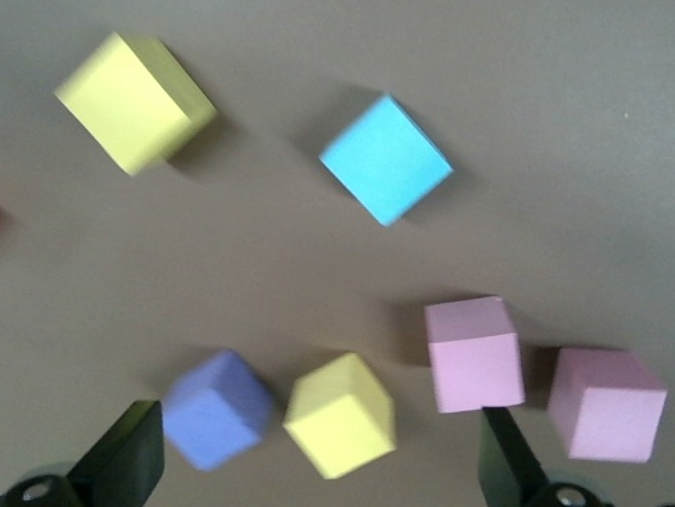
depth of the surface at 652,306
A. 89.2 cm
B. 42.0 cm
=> B
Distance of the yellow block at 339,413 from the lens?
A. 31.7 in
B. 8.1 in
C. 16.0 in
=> C
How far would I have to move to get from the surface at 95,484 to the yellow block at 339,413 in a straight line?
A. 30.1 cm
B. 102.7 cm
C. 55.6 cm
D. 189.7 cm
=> A
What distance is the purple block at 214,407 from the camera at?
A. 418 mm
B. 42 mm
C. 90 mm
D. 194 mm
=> A
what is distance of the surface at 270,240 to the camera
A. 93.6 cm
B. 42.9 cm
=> B
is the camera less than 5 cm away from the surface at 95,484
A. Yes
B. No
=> B
